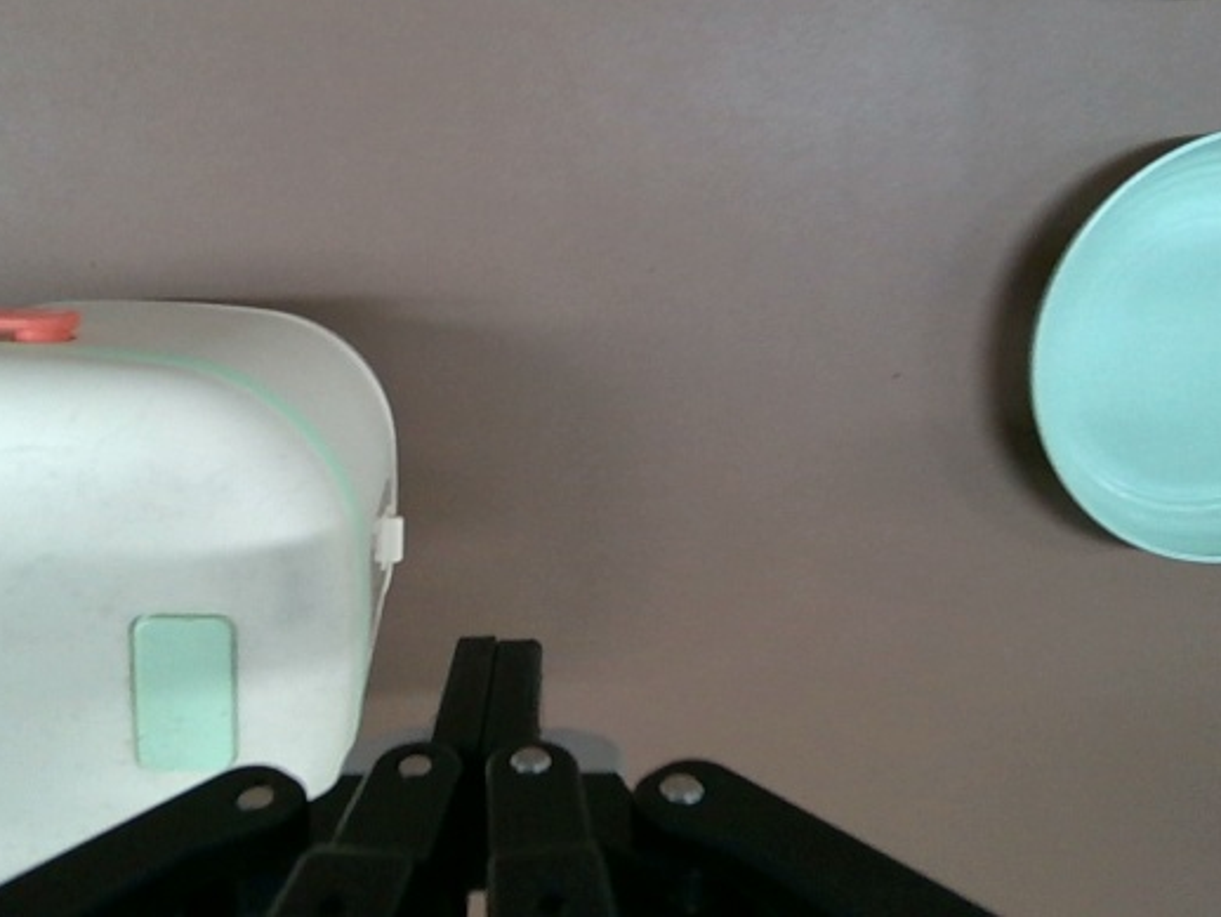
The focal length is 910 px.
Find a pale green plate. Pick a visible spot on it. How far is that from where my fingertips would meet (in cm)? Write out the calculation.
Where the fingertips would meet: at (505, 665), depth ≈ 15.5 cm
Pale green plate: at (1191, 345), depth ≈ 41.6 cm
Ahead = object depth − fingertip depth = 41.6 − 15.5 = 26.1 cm
Right of the fingertips ≈ 30.0 cm
Down from the fingertips ≈ -5.7 cm
Distance = √(ahead² + right² + down²) = √(26.1² + 30.0² + (-5.7)²) = 40.2 cm
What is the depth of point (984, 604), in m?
0.443
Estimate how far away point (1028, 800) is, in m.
0.464
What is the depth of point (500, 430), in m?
0.414
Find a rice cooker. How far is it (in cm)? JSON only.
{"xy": [55, 566], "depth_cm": 22.4}
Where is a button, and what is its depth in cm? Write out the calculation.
Position in the image: (182, 694)
Edges: (130, 695), (236, 695)
Size in the image = 236 − 130 = 106 px
Physical size ≈ 2.7 cm
Depth = focal length × physical size / size in the image = 910 × 2.7 / 106 = 23.2 cm
